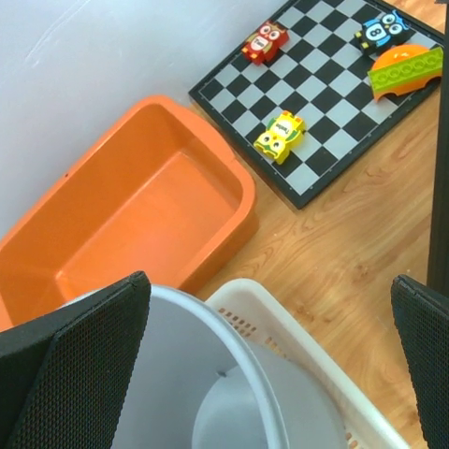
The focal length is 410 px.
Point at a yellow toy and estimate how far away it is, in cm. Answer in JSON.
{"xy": [282, 136], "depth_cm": 57.2}
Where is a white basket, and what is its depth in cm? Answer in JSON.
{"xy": [251, 309], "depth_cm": 46.4}
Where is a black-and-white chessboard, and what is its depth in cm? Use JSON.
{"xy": [311, 83], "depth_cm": 60.9}
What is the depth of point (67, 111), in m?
0.593
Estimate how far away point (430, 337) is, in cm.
11.1
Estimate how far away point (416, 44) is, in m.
0.569
